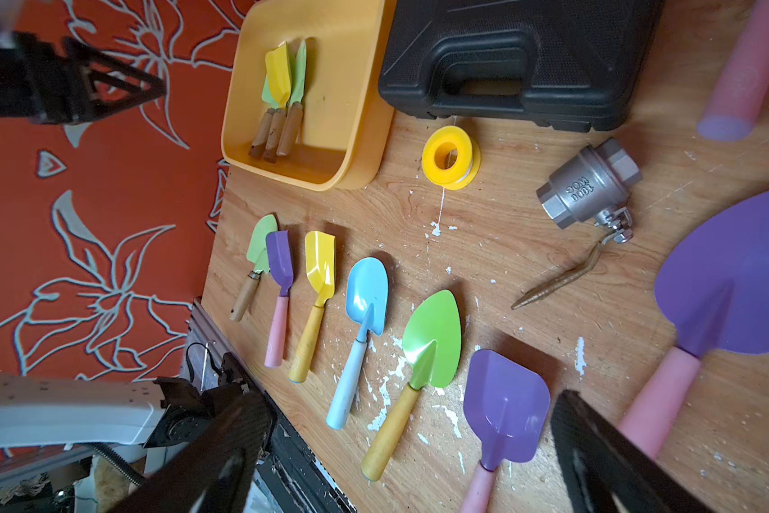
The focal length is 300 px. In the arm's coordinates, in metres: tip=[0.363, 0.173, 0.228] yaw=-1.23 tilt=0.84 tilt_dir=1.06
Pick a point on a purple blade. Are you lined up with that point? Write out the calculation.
Purple blade: at (506, 397)
Going straight down, the gripper lands at: (555, 326)
Offset right in the picture ≈ -0.042 m
Offset up in the picture ≈ -0.062 m
Picture right, in the arm's axes = (cos(yaw), sin(yaw)) = (cos(-1.23), sin(-1.23)) = (0.334, -0.942)
Picture up, in the arm's axes = (-sin(yaw), cos(yaw)) = (0.942, 0.334)
Move = offset right × picture right + offset up × picture up = -0.042 × (0.334, -0.942) + (-0.062) × (0.942, 0.334) = (-0.072, 0.019) m
Goal = tip + move = (0.363, 0.173) + (-0.072, 0.019) = (0.291, 0.192) m
Distance to move = √((-0.072)² + 0.019²) = 0.074 m
Lined up (within 0.02 m)? 0.074 ≥ 0.02, so no
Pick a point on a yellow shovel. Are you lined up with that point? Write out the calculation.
Yellow shovel: at (317, 241)
Going straight down, the gripper lands at: (555, 326)
Offset right in the picture ≈ -0.308 m
Offset up in the picture ≈ 0.086 m
Picture right, in the arm's axes = (cos(yaw), sin(yaw)) = (cos(-1.23), sin(-1.23)) = (0.334, -0.942)
Picture up, in the arm's axes = (-sin(yaw), cos(yaw)) = (0.942, 0.334)
Move = offset right × picture right + offset up × picture up = -0.308 × (0.334, -0.942) + 0.086 × (0.942, 0.334) = (-0.022, 0.319) m
Goal = tip + move = (0.363, 0.173) + (-0.022, 0.319) = (0.341, 0.492) m
Distance to move = √((-0.022)² + 0.319²) = 0.320 m
Lined up (within 0.02 m)? 0.320 ≥ 0.02, so no
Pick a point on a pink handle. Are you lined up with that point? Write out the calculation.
Pink handle: at (650, 416)
Going straight down, the gripper lands at: (555, 326)
Offset right in the picture ≈ 0.062 m
Offset up in the picture ≈ -0.046 m
Picture right, in the arm's axes = (cos(yaw), sin(yaw)) = (cos(-1.23), sin(-1.23)) = (0.334, -0.942)
Picture up, in the arm's axes = (-sin(yaw), cos(yaw)) = (0.942, 0.334)
Move = offset right × picture right + offset up × picture up = 0.062 × (0.334, -0.942) + (-0.046) × (0.942, 0.334) = (-0.023, -0.074) m
Goal = tip + move = (0.363, 0.173) + (-0.023, -0.074) = (0.340, 0.099) m
Distance to move = √((-0.023)² + (-0.074)²) = 0.077 m
Lined up (within 0.02 m)? 0.077 ≥ 0.02, so no
